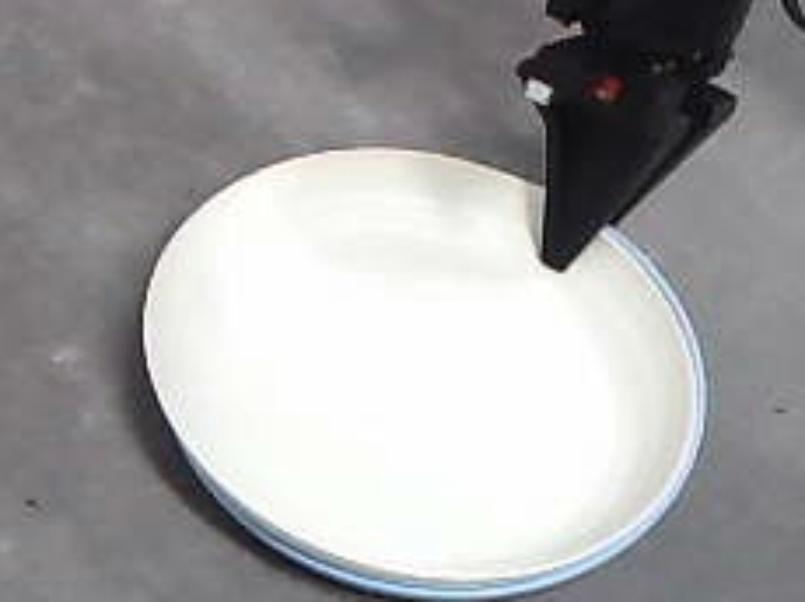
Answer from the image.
Query: need width of the white plate
Result: 20.4 centimeters
Query: Can you tell how far the white plate is from the camera?
Result: 58.9 centimeters
